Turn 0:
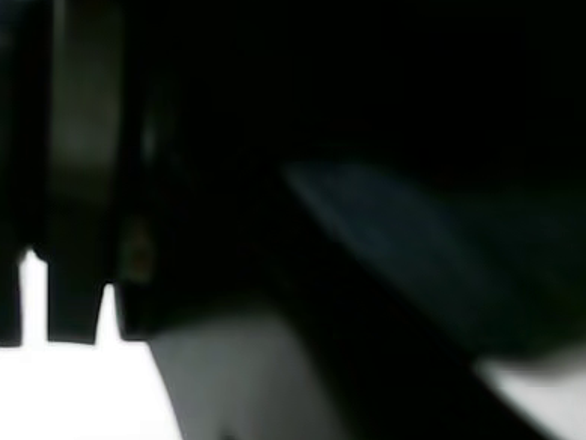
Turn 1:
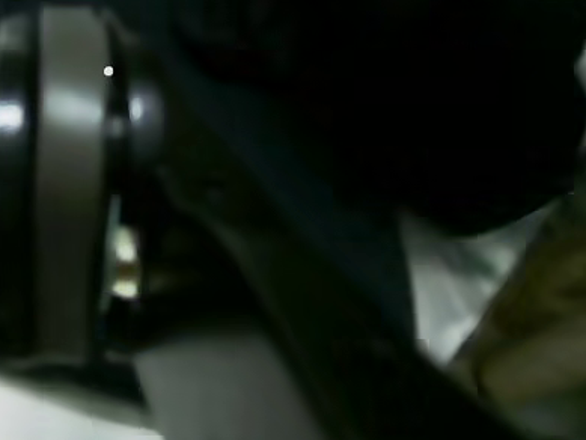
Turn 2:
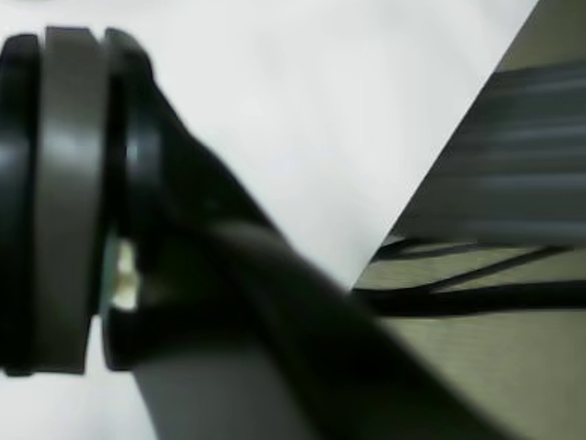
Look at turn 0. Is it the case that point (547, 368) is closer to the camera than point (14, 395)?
Yep
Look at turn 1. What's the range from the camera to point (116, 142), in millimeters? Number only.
97
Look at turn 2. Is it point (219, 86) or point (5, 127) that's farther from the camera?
point (219, 86)
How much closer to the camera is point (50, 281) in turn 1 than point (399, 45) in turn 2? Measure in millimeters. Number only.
186
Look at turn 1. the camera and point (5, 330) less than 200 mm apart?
Yep
